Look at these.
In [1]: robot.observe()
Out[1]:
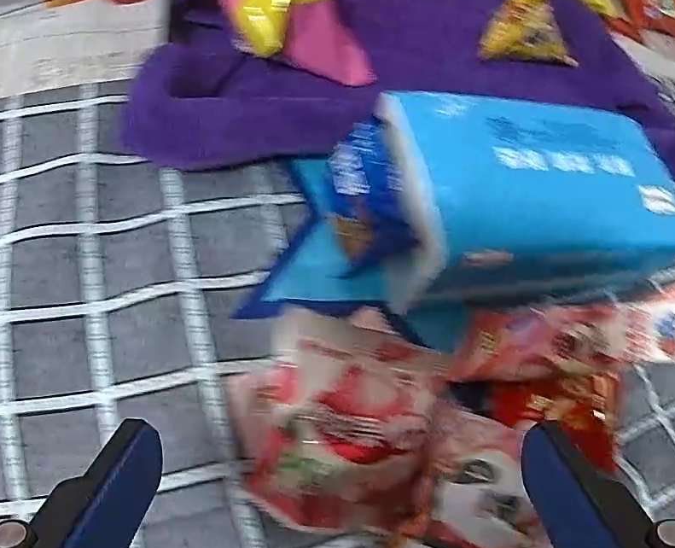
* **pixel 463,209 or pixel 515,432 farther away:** Pixel 463,209.
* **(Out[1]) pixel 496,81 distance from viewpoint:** 326 mm.
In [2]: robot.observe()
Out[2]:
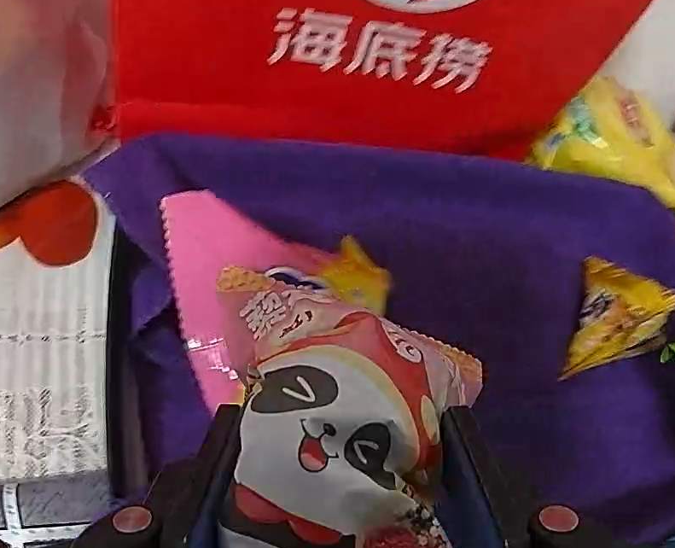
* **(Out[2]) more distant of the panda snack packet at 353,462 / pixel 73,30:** Pixel 73,30.
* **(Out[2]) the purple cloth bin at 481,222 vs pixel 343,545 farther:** The purple cloth bin at 481,222.
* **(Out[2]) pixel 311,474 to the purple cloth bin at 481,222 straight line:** 222 mm.
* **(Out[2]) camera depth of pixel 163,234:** 194 mm.
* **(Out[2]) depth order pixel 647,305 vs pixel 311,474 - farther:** Pixel 647,305.
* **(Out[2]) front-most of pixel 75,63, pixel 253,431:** Pixel 253,431.
